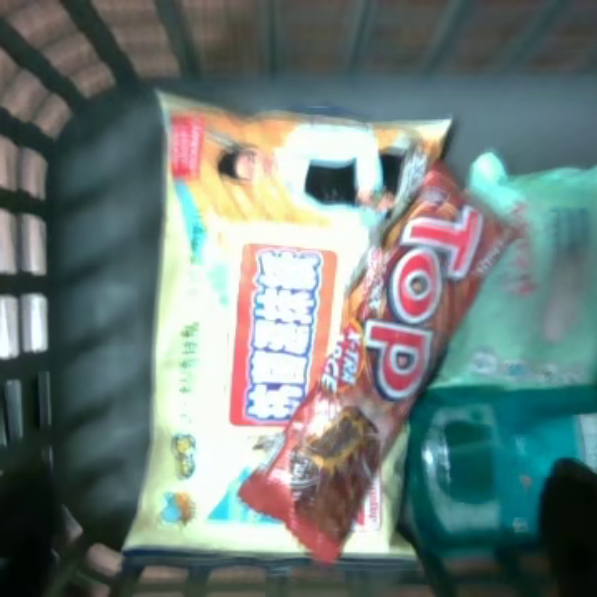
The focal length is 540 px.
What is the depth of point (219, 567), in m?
0.239
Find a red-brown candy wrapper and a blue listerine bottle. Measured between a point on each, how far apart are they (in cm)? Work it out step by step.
Red-brown candy wrapper: at (433, 254), depth ≈ 23.0 cm
Blue listerine bottle: at (493, 436), depth ≈ 23.3 cm
Gap across the image ≈ 8.3 cm
Depth gap = 23.3 − 23.0 = 0.3 cm
Distance = √(gap across the image² + depth gap²) = √(8.3² + 0.3²) = 8.3 cm
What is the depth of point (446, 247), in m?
0.231
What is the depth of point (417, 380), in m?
0.230
